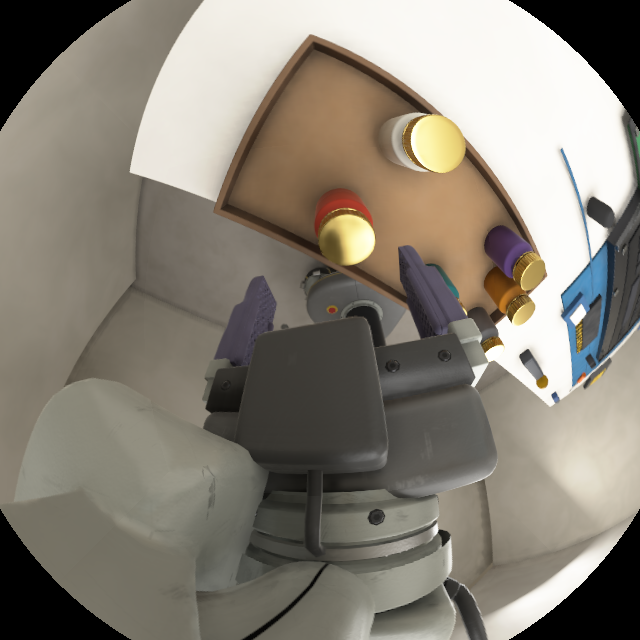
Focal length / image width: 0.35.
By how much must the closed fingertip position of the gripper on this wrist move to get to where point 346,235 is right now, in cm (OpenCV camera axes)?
(1.2, -3.6, 1.4)

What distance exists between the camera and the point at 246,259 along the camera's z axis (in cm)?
110.1

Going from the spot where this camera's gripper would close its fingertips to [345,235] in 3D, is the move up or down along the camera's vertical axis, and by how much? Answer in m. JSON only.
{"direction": "up", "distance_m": 0.036}

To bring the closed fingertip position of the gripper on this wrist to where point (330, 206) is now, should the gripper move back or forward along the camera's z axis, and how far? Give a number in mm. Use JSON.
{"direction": "forward", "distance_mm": 23}

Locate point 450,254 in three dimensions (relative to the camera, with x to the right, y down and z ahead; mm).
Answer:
(182, -91, 267)

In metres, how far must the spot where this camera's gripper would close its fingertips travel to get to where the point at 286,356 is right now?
0.111

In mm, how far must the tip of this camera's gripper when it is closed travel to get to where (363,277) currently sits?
132

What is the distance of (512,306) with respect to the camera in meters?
0.230

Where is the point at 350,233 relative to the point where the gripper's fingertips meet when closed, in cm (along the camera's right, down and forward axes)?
(1.5, -3.8, 1.3)

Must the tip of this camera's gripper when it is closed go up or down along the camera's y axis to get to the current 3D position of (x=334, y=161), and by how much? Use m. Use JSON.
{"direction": "up", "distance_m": 0.136}

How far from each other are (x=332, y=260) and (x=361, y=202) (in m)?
0.065

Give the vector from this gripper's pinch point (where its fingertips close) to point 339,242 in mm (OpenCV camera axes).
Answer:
(7, -32, 18)

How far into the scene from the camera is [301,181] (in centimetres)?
21.1

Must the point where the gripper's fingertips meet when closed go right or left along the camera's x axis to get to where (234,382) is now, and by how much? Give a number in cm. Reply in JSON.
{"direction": "left", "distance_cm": 4.1}

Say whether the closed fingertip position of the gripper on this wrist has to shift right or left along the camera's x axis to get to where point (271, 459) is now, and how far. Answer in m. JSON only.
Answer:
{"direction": "left", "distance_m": 0.018}

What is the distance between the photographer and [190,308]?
134.5 cm

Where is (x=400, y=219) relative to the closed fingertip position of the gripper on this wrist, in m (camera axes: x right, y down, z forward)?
(0.088, -0.090, 0.084)

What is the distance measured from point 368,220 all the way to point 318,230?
0.042 meters

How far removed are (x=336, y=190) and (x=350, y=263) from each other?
0.289 feet

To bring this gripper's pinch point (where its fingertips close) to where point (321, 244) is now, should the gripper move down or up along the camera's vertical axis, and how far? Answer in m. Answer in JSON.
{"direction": "up", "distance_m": 0.030}
